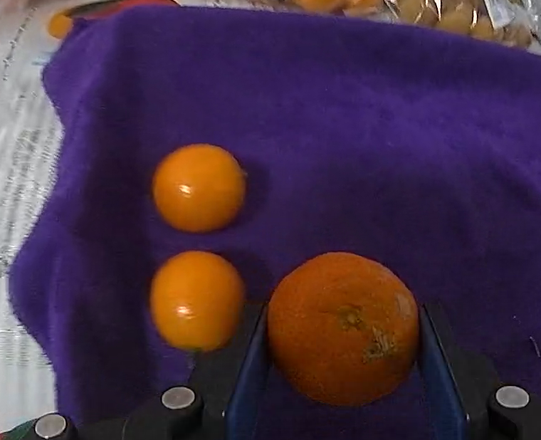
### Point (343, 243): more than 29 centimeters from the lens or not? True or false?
False.

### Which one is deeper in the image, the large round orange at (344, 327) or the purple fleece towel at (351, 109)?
purple fleece towel

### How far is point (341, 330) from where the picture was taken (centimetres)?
9.9

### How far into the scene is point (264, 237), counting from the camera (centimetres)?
17.6

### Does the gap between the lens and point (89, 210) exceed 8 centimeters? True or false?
True.

